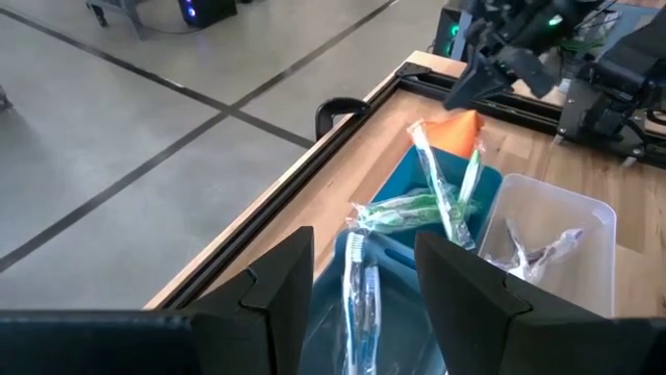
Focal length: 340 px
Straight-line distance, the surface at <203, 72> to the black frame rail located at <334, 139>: 2.35 m.
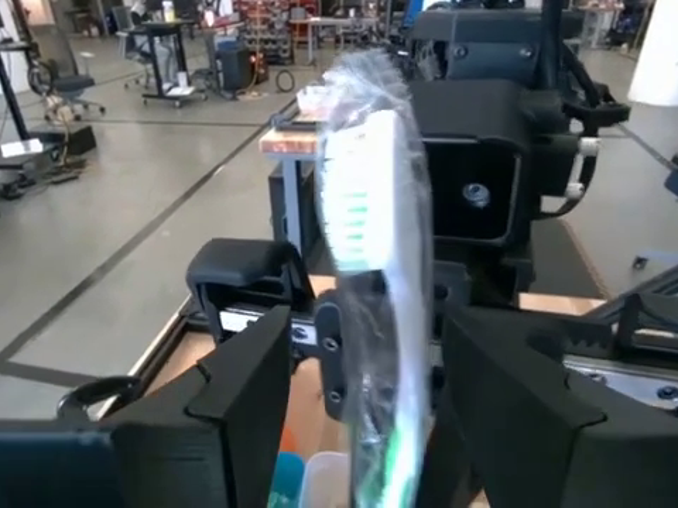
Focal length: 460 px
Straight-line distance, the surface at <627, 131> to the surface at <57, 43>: 5.92 m.
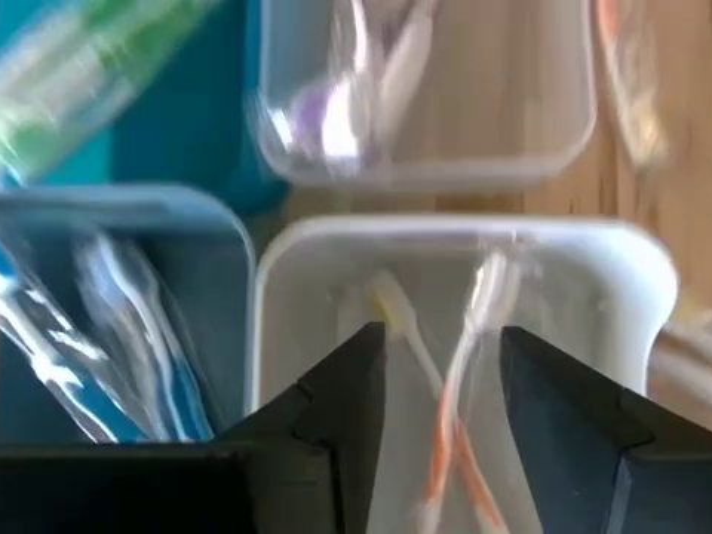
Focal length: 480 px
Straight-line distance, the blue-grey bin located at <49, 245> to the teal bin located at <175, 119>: 0.08 m.
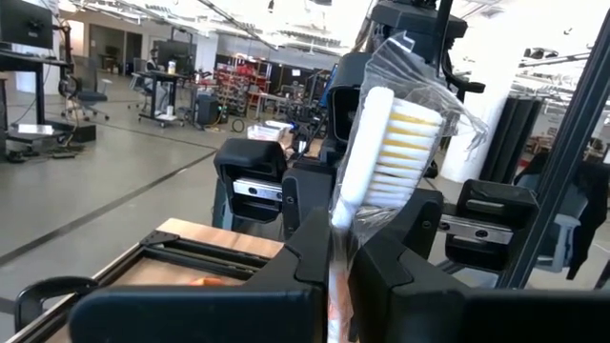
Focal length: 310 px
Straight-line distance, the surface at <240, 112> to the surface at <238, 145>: 5.55 m.
